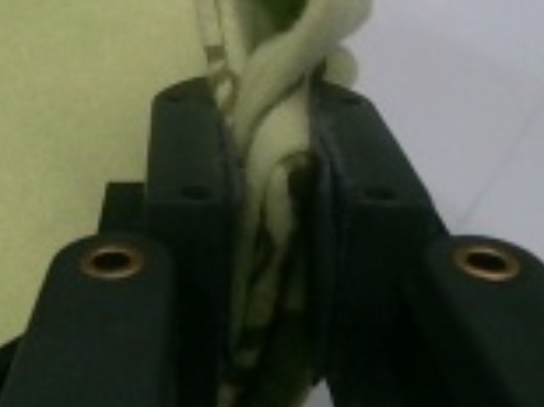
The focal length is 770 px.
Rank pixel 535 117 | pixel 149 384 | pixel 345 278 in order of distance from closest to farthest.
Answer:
1. pixel 149 384
2. pixel 345 278
3. pixel 535 117

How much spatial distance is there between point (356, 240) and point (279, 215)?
0.013 metres

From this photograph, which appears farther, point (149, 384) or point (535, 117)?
point (535, 117)

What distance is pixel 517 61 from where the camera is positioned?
8.84 inches

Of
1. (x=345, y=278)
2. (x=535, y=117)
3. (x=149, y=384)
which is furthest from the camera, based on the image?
(x=535, y=117)

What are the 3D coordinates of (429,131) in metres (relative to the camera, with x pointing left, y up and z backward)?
(-0.041, 0.019, -0.205)

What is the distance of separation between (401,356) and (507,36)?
0.175 meters

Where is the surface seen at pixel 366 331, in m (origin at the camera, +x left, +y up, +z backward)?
(-0.009, -0.013, -0.081)

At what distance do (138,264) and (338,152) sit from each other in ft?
0.089

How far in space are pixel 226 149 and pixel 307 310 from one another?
21mm

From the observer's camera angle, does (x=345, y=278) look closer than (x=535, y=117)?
Yes

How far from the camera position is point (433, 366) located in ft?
0.235

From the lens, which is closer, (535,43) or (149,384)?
(149,384)

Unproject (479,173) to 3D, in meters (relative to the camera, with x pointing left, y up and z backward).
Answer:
(-0.051, 0.008, -0.197)

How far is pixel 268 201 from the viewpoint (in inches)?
3.51

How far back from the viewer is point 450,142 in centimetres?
20.3

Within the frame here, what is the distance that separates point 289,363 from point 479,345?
0.032m

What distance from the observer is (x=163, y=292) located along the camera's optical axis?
0.223 ft

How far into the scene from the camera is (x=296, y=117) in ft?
0.309

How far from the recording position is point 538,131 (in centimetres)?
20.8

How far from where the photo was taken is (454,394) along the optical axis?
0.067 meters

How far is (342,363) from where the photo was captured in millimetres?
82

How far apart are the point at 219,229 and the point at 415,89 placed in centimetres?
14.9
